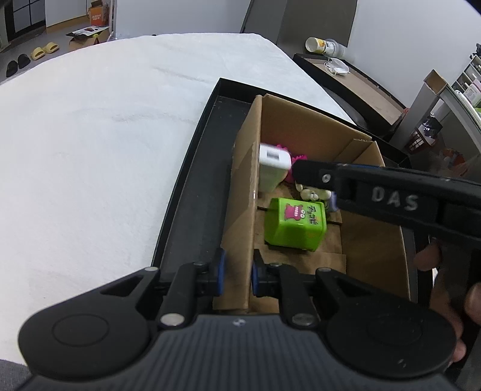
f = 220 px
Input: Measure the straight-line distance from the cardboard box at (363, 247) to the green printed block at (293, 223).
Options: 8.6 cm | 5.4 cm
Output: 8.6 cm
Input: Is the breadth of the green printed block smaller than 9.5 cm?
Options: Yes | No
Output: Yes
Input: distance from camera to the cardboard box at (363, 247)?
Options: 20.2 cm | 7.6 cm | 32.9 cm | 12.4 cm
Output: 20.2 cm
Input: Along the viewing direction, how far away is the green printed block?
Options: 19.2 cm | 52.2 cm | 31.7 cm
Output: 19.2 cm
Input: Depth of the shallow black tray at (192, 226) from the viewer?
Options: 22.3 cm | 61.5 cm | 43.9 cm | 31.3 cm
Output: 22.3 cm
